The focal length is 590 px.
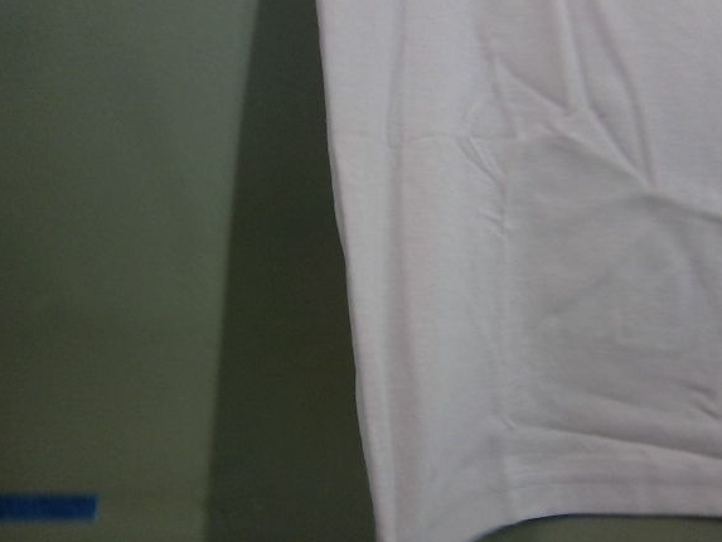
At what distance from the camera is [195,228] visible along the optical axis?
0.876 ft

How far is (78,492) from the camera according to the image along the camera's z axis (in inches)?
10.24

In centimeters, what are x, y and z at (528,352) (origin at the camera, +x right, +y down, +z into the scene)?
(8.3, 4.0, 29.2)

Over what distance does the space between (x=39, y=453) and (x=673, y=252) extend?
32.2 centimetres

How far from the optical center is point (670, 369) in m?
0.310

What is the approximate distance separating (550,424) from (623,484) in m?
0.051

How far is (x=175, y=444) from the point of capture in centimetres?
26.7

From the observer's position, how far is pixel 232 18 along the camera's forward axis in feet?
0.880

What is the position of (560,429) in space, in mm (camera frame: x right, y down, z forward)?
(98, 78, 292)

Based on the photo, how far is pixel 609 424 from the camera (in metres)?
0.299

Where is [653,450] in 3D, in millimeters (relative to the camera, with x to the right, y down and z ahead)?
(149, 92, 303)

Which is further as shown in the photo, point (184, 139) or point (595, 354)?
point (595, 354)

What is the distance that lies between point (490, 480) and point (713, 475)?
0.413 ft

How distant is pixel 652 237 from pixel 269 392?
0.683ft

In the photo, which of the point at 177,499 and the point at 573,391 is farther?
the point at 573,391

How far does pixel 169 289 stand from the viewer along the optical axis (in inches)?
10.49

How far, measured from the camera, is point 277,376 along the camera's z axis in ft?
0.899

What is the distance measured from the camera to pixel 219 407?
27.0cm

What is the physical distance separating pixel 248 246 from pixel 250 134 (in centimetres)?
5.2

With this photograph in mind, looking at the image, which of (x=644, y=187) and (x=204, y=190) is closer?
(x=204, y=190)

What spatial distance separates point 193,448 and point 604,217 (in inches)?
9.05
